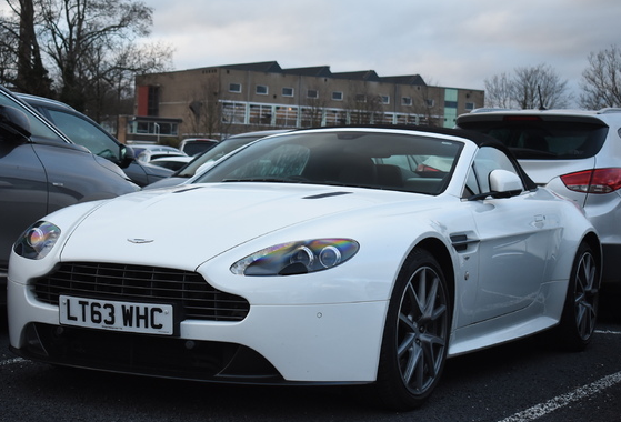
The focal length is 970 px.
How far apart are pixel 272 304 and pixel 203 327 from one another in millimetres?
290

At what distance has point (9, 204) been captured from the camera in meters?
5.73

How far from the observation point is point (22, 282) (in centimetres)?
426

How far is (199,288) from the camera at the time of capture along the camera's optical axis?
3.85 m

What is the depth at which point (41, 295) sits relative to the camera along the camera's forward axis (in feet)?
13.8

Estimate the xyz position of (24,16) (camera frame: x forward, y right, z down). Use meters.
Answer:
(47.85, -14.13, -9.65)

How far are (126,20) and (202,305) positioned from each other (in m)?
50.1

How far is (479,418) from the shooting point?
4.18 metres

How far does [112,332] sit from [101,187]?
2613mm

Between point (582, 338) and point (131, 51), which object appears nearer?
point (582, 338)

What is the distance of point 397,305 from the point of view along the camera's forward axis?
13.4 feet

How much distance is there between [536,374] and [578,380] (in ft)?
0.76

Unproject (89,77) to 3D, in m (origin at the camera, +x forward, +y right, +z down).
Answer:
(51.81, -11.85, -7.17)

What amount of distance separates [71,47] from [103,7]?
2718 millimetres

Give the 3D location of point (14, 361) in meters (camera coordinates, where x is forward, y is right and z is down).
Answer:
(5.01, -1.54, 0.78)

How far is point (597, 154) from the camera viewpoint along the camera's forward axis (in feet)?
23.6

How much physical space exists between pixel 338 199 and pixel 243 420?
3.84 feet

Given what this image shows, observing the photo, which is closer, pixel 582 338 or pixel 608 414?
pixel 608 414

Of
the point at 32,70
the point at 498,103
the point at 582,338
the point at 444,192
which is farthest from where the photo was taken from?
the point at 498,103

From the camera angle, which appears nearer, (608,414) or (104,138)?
(608,414)

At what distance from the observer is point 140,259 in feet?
12.8

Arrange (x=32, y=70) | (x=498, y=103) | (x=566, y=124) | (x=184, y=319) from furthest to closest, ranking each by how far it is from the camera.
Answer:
1. (x=498, y=103)
2. (x=32, y=70)
3. (x=566, y=124)
4. (x=184, y=319)

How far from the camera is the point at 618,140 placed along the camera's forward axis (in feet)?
24.1
